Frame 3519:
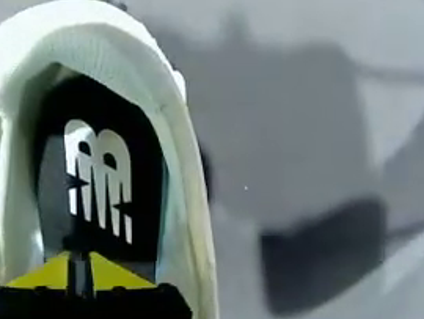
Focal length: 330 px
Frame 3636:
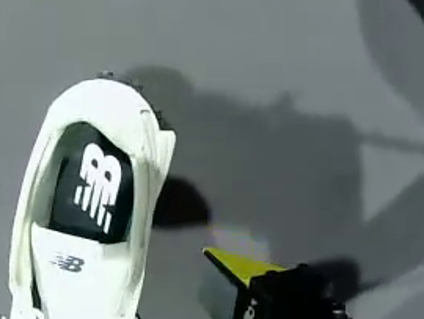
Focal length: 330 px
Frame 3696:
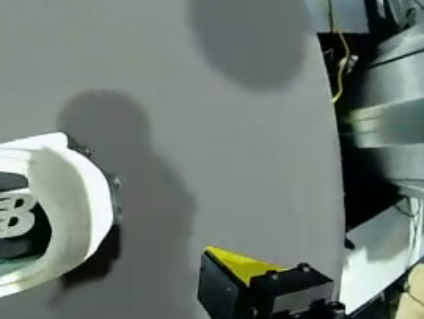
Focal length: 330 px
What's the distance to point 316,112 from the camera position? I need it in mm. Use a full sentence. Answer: The distance from the camera to point 316,112 comes out to 324 mm.
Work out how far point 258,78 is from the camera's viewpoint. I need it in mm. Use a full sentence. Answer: The distance from the camera to point 258,78 is 294 mm.
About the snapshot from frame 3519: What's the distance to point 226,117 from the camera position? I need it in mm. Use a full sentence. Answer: Point 226,117 is at a depth of 197 mm.
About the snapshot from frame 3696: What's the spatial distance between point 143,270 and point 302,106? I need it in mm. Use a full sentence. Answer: The vector from point 143,270 to point 302,106 has a length of 207 mm.
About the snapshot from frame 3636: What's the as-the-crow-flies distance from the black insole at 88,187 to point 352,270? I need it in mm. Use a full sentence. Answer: Measured in 3D, the distance from the black insole at 88,187 to point 352,270 is 269 mm.
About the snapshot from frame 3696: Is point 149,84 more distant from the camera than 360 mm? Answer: no
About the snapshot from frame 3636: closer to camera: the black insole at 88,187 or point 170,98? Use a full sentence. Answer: Comparing how far the black insole at 88,187 and point 170,98 are from the camera, the nearer is the black insole at 88,187.
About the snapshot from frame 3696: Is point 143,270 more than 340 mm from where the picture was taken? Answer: no
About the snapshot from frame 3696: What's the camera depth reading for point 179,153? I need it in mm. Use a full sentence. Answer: From where the picture was taken, point 179,153 is about 262 mm away.
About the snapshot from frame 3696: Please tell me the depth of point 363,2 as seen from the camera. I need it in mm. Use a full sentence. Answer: The range from the camera to point 363,2 is 704 mm.
